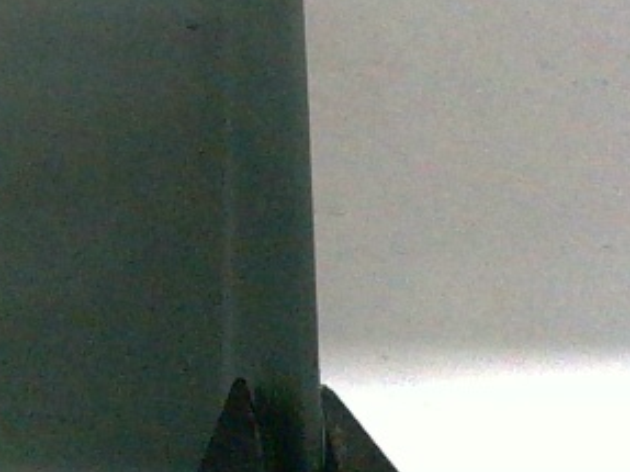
Prompt: Distance between the spot at pixel column 126, row 411 and the spot at pixel column 521, row 102 please
(in cm) No need to be exact.
Response: 16 cm.

Prompt: Which one is more distant from the lens: the spot at pixel column 488, row 354 or the spot at pixel column 126, row 411?
Response: The spot at pixel column 488, row 354.

Prompt: Compute the depth of the spot at pixel column 477, row 45 in camera coordinates. (in cm) No need to be exact.
Response: 25 cm.

Prompt: Which object has the greater depth, the spot at pixel column 448, row 317 or the spot at pixel column 209, row 196?
Response: The spot at pixel column 448, row 317.

Prompt: Less than 44 cm from the camera: is that where the spot at pixel column 541, row 161 is?
Response: Yes.

Prompt: From this vantage point, how far off is the spot at pixel column 521, row 102 (cm)? No need to be exact.
Response: 24 cm.

